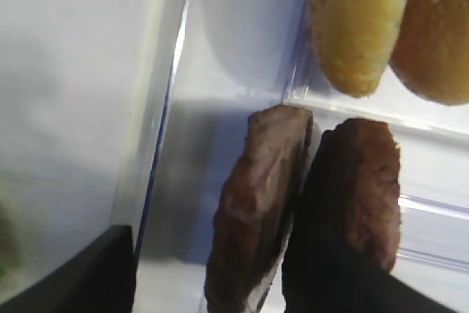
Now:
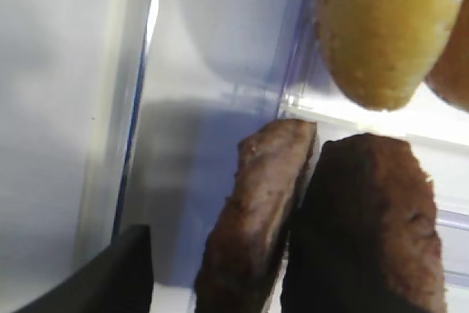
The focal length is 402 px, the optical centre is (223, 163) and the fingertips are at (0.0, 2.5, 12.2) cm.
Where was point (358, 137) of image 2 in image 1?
[348, 120]
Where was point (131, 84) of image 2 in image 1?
[163, 84]
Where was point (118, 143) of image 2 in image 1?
[148, 142]
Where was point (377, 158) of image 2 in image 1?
[359, 130]
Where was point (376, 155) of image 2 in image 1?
[358, 128]
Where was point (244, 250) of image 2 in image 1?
[250, 190]
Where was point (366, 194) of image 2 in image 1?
[348, 156]
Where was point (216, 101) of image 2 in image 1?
[232, 101]
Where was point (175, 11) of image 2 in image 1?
[201, 28]
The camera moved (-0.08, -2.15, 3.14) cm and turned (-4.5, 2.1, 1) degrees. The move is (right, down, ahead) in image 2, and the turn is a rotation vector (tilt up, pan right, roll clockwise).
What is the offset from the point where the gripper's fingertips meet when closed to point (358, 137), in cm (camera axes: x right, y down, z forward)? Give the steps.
Match in image 1: (348, 120)
Lens distortion: small
Without the rotation = (348, 120) rotated by (4.5, -2.1, -1) degrees = (332, 86)
Disparity in y = 86 - 137 = -51 px
Pixels from centre = 86 - 163 = -77 px
Depth = (focal length · move down - pixels from centre · move ahead) / disparity = (402 · (-2.15) - (-77) · 3.14) / (-51) = (-864.3 - (-241.78)) / (-51) = -622.52 / (-51) = 12.2 cm
Right of the camera = (x - centre x) · depth / focal length = (358 - 223) · 12.2 / 402 = 4.1 cm
Down from the camera = (y - centre y) · depth / focal length = (137 - 163) · 12.2 / 402 = -0.8 cm
Offset = (right, down, depth) - fingertips = (4.1, -0.8, 12.2) - (0.0, 2.5, 12.2) = (4.1, -3.3, 0.0) cm
Would closing now pinch that exact spot? no
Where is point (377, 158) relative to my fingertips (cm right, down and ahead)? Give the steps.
Match in image 1: (359, 130)
Lens distortion: small
Without the rotation = (359, 130) rotated by (4.5, -2.1, -1) degrees = (343, 96)
Disparity in y = 96 - 158 = -62 px
Pixels from centre = 96 - 163 = -67 px
Depth = (focal length · move down - pixels from centre · move ahead) / disparity = (402 · (-2.15) - (-67) · 3.14) / (-62) = (-864.3 - (-210.38)) / (-62) = -653.92 / (-62) = 10.5 cm
Right of the camera = (x - centre x) · depth / focal length = (377 - 223) · 10.5 / 402 = 4.0 cm
Down from the camera = (y - centre y) · depth / focal length = (158 - 163) · 10.5 / 402 = -0.1 cm
Offset = (right, down, depth) - fingertips = (4.0, -0.1, 10.5) - (0.0, 2.5, 12.2) = (4.0, -2.6, -1.7) cm
Would closing now pinch that exact spot? no
